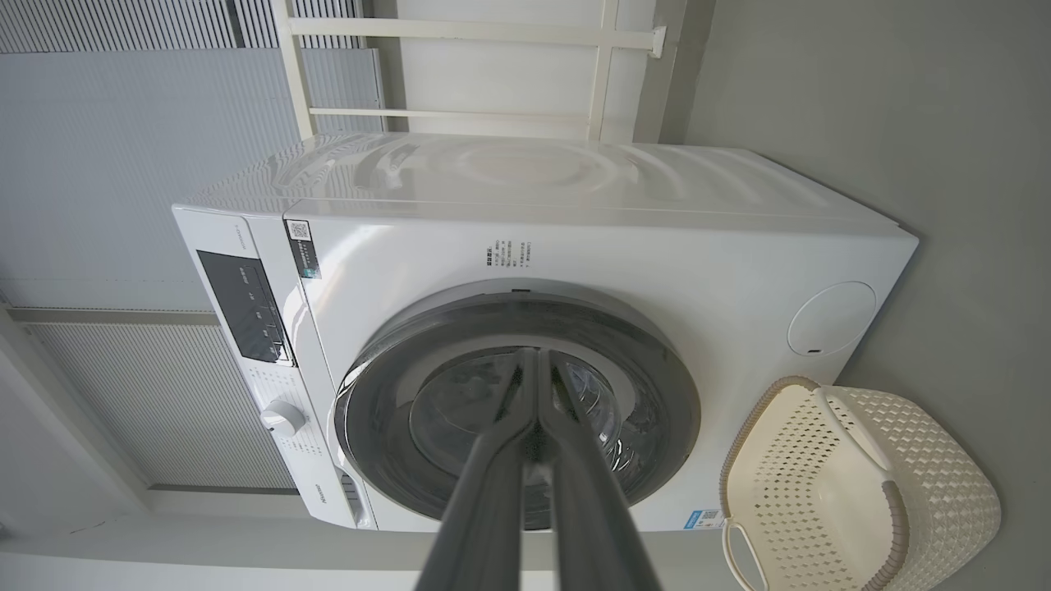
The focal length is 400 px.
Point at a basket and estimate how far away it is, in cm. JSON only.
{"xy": [863, 503], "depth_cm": 49.3}
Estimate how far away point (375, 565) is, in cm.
145.6
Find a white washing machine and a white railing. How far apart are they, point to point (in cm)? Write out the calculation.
White washing machine: pixel (406, 255), depth ~ 40.6 cm
White railing: pixel (603, 38), depth ~ 96.2 cm
Gap in the image plane ~ 66.0 cm
Depth gap = 96.2 - 40.6 = 55.6 cm
Total distance = sqrt(gap in the image plane**2 + depth gap**2) = sqrt(66.0**2 + 55.6**2) = 86.3 cm
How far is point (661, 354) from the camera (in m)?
0.421
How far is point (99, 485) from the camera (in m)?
1.566
